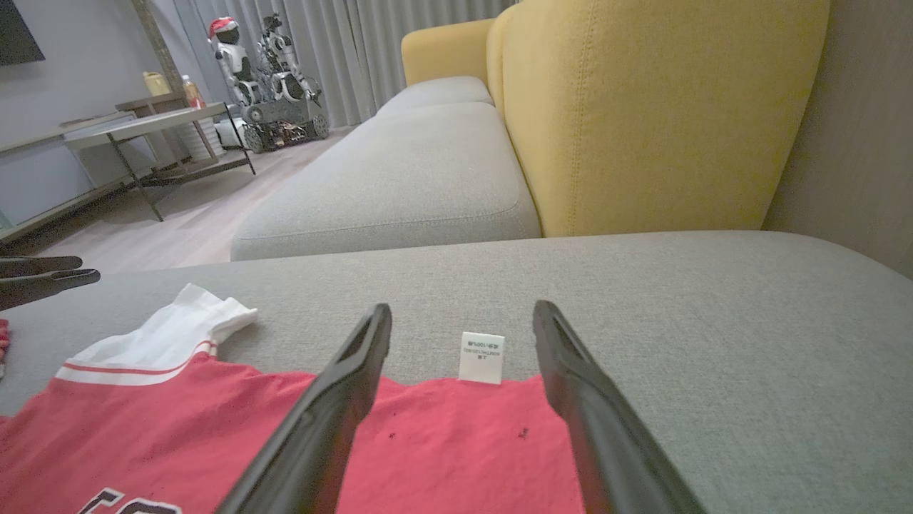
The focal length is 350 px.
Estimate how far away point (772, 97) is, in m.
0.394
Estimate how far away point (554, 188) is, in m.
0.539
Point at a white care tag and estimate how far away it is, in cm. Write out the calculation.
Pixel: (481, 357)
Edges: (479, 381), (484, 334)
Apparent span = √((484 - 479)² + (381 - 334)²) = 47 px
Real span ≈ 3.0 cm
Depth = focal length · real span / apparent span = 350 · 3.0 / 47 = 22.3 cm
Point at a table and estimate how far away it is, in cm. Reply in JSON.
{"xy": [145, 123], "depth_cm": 162.8}
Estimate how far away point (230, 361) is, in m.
0.269
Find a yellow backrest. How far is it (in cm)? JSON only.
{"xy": [643, 114], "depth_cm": 41.6}
